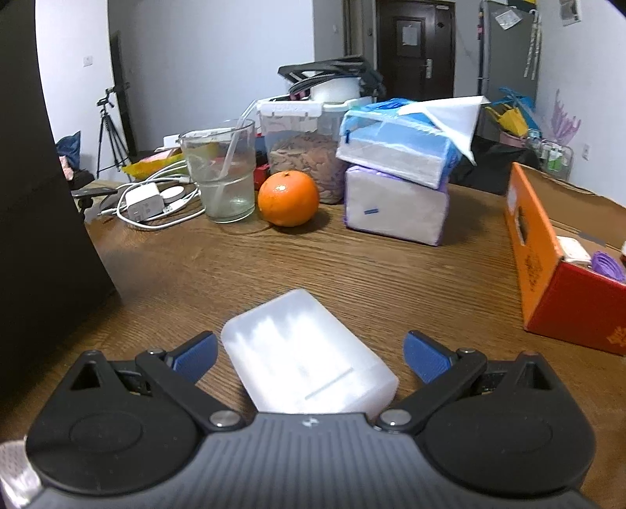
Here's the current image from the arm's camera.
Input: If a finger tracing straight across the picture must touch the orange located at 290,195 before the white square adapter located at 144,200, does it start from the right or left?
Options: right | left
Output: right
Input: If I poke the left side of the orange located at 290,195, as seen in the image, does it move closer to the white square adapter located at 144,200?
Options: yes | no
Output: no
